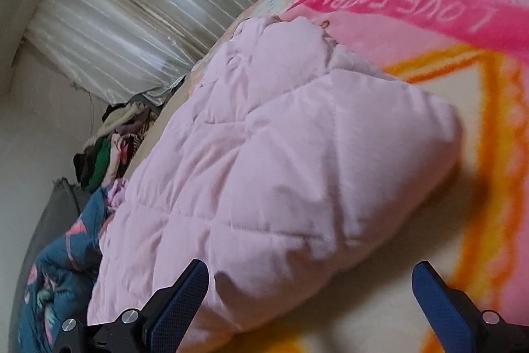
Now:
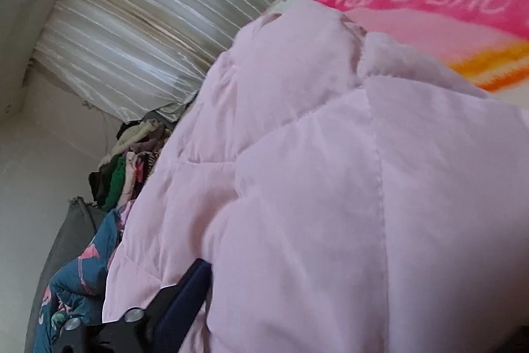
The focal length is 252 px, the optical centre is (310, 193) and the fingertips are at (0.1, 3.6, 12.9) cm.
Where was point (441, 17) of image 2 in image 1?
[404, 23]
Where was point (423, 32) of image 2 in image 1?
[388, 35]
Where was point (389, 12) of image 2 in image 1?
[365, 16]
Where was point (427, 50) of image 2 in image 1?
[385, 49]
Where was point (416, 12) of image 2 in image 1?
[386, 18]
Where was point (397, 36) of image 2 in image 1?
[366, 38]
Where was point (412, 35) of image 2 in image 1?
[378, 37]
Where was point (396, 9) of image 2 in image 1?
[372, 14]
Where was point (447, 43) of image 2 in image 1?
[403, 44]
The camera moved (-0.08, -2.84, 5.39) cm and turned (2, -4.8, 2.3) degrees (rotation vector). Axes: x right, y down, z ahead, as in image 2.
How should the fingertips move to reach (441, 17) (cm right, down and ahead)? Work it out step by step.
In image 1: (404, 23)
Lens distortion: too large to triangulate
Depth ≈ 15.1 cm
Right of the camera ≈ 10.9 cm
Down from the camera ≈ -14.8 cm
Offset = (right, down, depth) - fingertips = (10.9, -14.8, 15.1) - (0.1, 3.6, 12.9) = (10.8, -18.4, 2.2) cm
Between the fingers? no
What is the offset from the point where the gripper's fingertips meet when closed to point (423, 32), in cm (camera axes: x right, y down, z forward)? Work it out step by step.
In image 1: (388, 35)
Lens distortion: too large to triangulate
Depth ≈ 16.1 cm
Right of the camera ≈ 9.3 cm
Down from the camera ≈ -13.2 cm
Offset = (right, down, depth) - fingertips = (9.3, -13.2, 16.1) - (0.1, 3.6, 12.9) = (9.2, -16.8, 3.2) cm
Between the fingers? no
